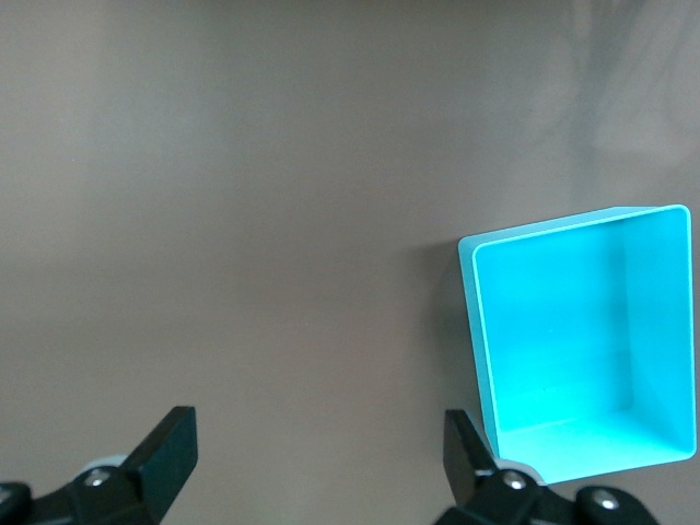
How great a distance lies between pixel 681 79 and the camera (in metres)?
0.532

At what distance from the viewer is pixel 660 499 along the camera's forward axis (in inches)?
24.84

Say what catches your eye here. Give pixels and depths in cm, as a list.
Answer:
- blue box (580,339): 57.4 cm

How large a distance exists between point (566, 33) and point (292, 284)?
469 millimetres

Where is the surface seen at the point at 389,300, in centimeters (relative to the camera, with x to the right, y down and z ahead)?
(5.0, 4.8, 56.9)

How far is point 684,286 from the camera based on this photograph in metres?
0.464

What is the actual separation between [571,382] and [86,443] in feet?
2.258

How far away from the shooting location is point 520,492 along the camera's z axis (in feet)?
0.328

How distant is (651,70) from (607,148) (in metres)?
0.105

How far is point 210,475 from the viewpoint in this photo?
2.001ft

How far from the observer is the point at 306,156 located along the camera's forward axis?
0.535m

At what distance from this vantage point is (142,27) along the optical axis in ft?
1.658

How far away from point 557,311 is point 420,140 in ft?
0.950

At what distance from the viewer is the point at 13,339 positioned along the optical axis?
56.7cm

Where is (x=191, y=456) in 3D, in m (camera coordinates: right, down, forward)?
(-0.057, 0.068, 0.148)
